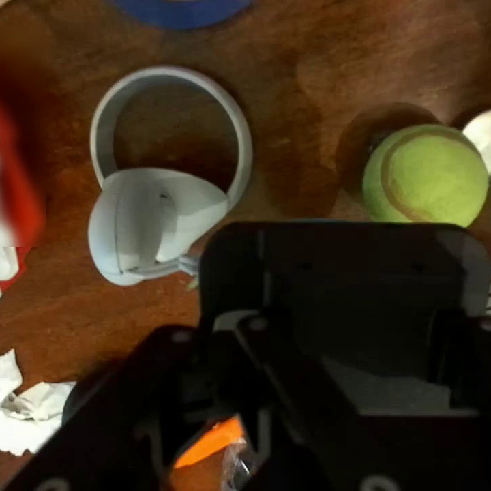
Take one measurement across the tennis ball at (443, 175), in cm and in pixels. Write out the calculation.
True size ≈ 6.1 cm
Edges: (364, 170), (488, 178)
Size in the image = √((488 - 364)² + (178 - 170)²) = 124 px
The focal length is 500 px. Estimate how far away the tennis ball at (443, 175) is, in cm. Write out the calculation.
Distance from the camera = focal length × true size / size in the image = 500 × 6.1 / 124 = 24.6 cm
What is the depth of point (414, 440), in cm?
8.9
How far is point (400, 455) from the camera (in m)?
0.081
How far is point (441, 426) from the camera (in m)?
0.093
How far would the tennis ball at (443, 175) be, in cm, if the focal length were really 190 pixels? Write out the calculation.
Distance from the camera = focal length × true size / size in the image = 190 × 6.1 / 124 = 9.3 cm
